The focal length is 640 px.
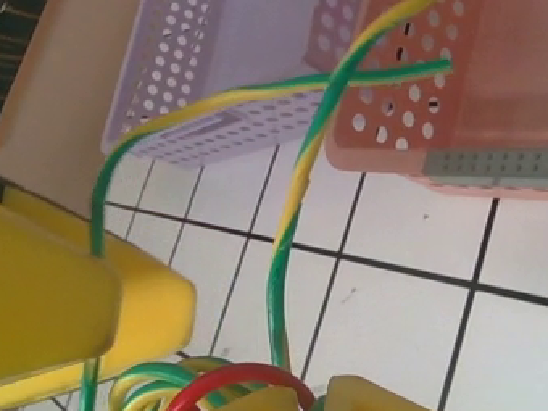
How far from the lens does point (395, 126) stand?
12.77 inches

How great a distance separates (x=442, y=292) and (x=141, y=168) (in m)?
0.41

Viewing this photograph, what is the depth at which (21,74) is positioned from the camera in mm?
742

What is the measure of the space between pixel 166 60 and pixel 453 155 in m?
0.39

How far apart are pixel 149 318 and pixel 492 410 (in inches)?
7.75

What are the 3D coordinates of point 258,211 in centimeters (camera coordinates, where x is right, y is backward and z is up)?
(-1.1, -47.4, -0.4)

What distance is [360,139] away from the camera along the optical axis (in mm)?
310

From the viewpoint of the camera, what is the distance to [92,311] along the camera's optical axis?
11.0cm

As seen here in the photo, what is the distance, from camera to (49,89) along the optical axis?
0.76m

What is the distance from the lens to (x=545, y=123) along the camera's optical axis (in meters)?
0.31

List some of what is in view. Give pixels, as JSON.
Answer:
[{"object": "cables", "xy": [294, 213]}]

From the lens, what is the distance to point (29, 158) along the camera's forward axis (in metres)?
0.75

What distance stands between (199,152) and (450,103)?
8.99 inches

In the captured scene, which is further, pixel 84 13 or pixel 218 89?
pixel 84 13

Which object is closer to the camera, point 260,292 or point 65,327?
point 65,327

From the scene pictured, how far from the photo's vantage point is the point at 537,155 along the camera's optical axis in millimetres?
214

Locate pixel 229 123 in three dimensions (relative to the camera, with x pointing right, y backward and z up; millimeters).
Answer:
(-30, -440, 57)

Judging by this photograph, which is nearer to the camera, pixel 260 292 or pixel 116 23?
pixel 260 292
